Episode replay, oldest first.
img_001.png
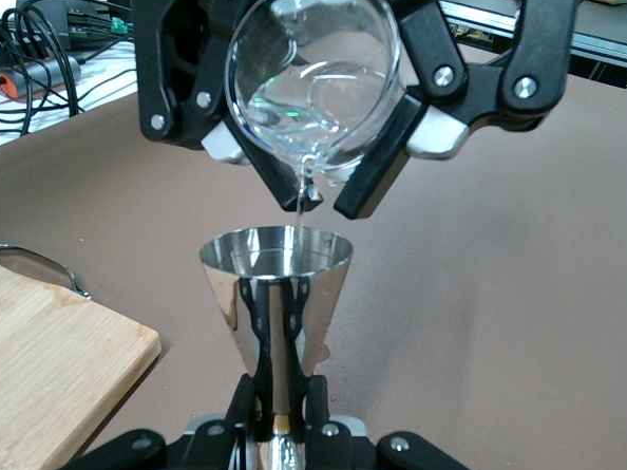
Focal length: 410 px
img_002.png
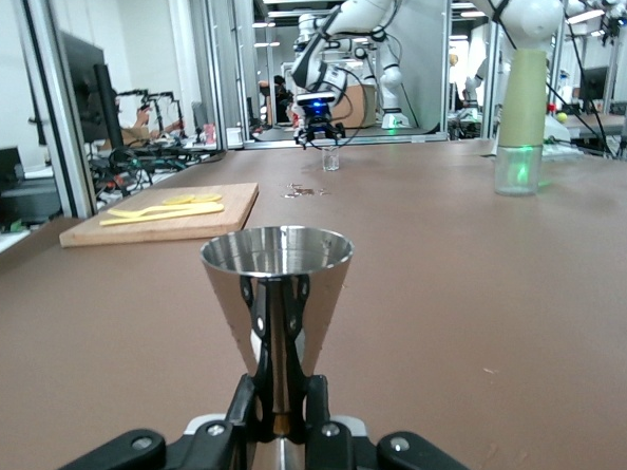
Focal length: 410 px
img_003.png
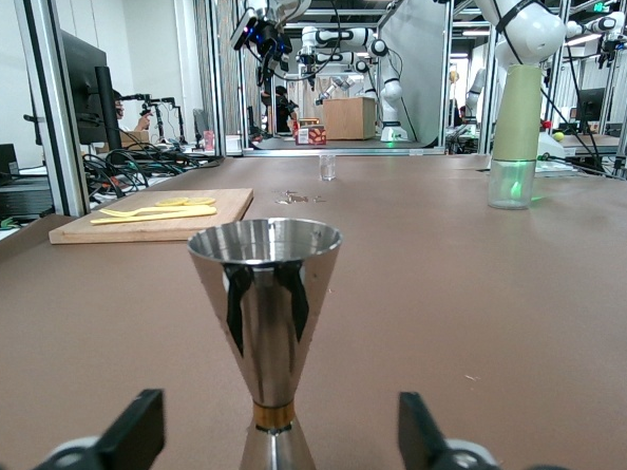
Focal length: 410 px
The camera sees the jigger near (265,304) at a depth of 0.13m.
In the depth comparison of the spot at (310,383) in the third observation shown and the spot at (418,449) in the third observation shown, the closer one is the spot at (418,449) in the third observation shown.
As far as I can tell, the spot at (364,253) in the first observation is 0.37m from the camera.
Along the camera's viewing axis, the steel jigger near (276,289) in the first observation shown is 0.11m out.
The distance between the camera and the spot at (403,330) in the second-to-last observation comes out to 0.30m.
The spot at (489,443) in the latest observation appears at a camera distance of 0.19m.
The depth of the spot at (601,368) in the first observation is 0.30m.
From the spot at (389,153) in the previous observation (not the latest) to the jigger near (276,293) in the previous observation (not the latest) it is 1.39m.
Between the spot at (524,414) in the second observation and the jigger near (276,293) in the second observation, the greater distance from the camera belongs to the spot at (524,414) in the second observation.
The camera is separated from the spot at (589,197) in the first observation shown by 0.51m.
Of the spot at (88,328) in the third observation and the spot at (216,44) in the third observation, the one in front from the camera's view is the spot at (88,328) in the third observation.
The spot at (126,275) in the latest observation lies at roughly 0.42m from the camera.
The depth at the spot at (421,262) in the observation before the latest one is 0.43m.
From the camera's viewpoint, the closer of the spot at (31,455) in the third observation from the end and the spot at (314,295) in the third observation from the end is the spot at (314,295) in the third observation from the end.
